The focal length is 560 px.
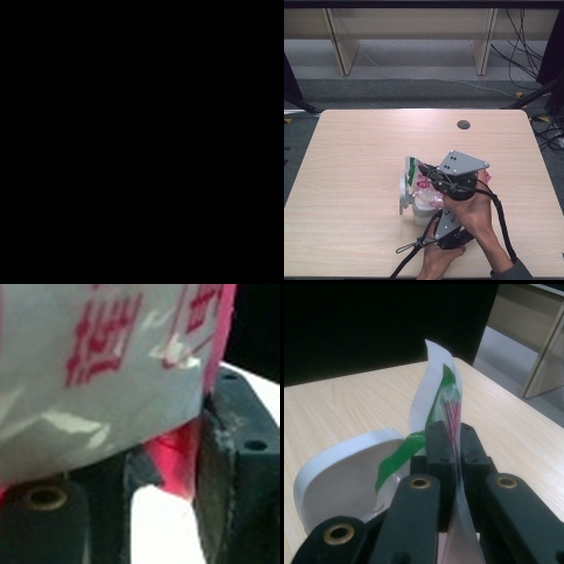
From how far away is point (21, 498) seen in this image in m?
0.07

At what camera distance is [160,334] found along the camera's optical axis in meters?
0.07

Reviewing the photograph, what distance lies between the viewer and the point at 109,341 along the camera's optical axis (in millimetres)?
66

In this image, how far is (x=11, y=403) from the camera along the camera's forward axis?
0.06 m

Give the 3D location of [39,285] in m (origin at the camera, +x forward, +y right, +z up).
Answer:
(0.055, -0.010, 0.014)

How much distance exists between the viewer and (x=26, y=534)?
0.216 feet

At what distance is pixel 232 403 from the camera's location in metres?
0.09

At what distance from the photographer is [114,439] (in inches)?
3.05

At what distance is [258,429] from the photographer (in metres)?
0.08

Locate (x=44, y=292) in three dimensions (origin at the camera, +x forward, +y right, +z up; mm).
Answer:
(56, -10, 13)

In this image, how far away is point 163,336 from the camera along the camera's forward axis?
0.07 m
